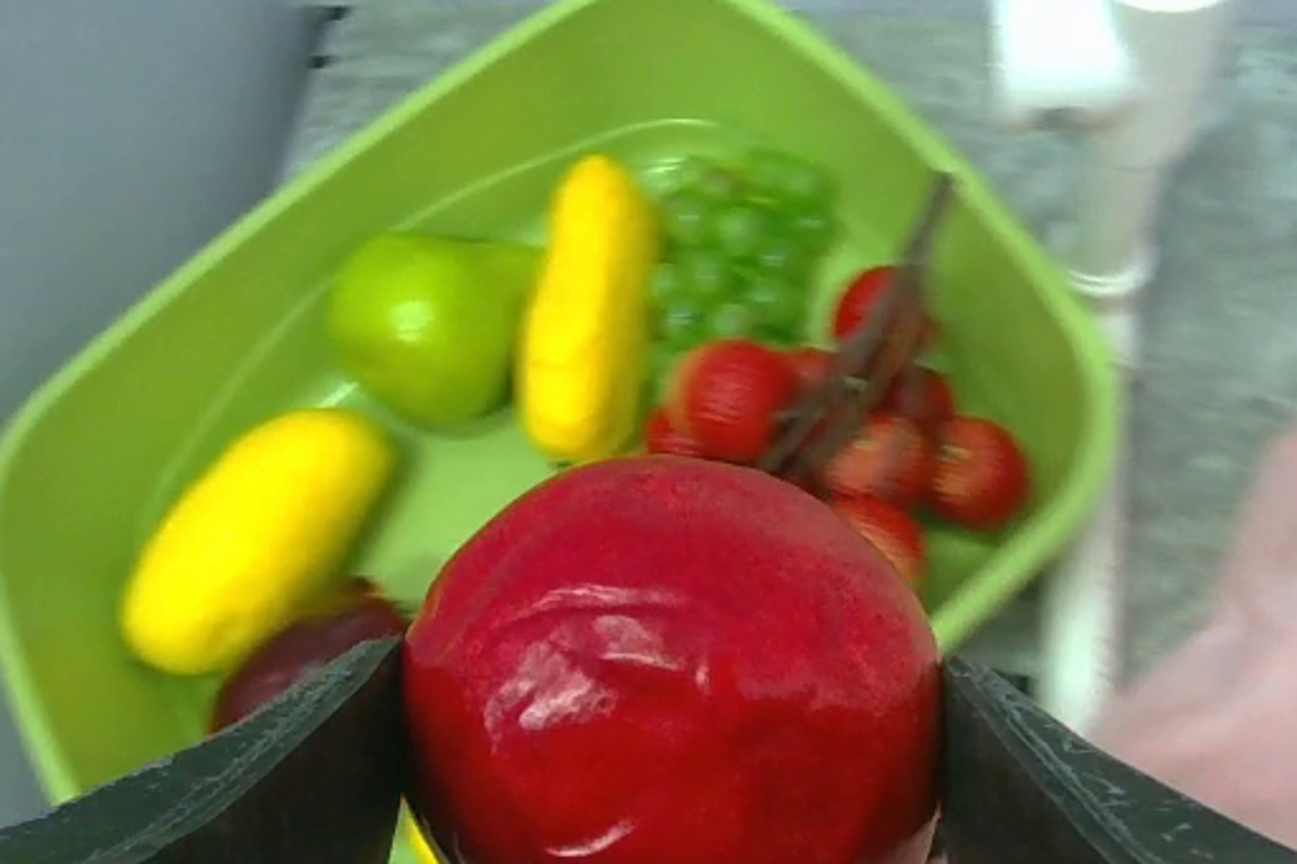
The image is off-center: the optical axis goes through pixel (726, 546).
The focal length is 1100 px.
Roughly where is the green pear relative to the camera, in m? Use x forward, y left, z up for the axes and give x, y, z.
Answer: (0.401, 0.110, 0.090)
